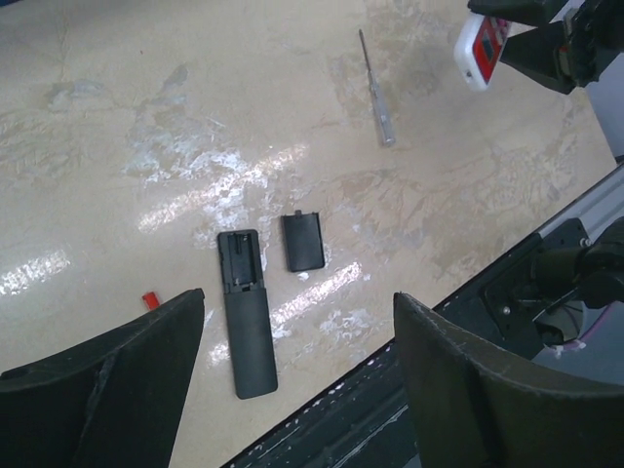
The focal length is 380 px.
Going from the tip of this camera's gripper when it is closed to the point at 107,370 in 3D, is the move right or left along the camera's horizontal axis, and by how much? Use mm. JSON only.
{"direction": "left", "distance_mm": 36}

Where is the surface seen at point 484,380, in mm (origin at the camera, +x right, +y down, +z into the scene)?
(31, 27, 71)

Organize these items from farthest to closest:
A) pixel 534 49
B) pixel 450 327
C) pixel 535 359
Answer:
pixel 535 359 > pixel 534 49 > pixel 450 327

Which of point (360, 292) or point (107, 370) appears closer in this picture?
point (107, 370)

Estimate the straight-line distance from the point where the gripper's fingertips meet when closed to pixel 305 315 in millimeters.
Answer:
231

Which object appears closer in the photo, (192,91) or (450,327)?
(450,327)

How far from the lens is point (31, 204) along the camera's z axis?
299mm

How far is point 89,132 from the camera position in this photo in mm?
319

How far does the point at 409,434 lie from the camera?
39.2 centimetres

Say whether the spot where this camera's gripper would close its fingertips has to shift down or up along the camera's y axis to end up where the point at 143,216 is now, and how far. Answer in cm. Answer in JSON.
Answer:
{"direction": "up", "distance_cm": 4.2}

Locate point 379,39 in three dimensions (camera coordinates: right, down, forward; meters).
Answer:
(0.071, -0.228, 0.434)

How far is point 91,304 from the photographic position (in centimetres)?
30.7

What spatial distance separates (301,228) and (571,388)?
1.053ft

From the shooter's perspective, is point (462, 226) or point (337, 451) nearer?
point (337, 451)

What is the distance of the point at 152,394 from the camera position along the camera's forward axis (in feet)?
0.329

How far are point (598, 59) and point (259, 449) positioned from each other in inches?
17.03

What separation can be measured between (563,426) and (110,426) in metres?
0.084

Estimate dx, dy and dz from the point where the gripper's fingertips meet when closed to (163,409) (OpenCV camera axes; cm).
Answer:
(-3.6, 2.5, -4.1)

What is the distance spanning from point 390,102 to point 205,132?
0.211 meters

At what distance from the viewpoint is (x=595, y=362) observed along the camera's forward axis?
1.647ft

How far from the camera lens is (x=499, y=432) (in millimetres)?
64

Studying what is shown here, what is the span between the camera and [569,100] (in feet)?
1.793

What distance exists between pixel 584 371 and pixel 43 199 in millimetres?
637

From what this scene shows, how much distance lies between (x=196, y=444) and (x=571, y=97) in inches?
25.63

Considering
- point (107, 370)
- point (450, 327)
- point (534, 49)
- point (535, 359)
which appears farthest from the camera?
point (535, 359)

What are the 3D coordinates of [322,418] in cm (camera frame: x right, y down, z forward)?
(0.4, 17.5, 36.5)

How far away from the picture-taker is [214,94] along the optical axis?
36.0 centimetres
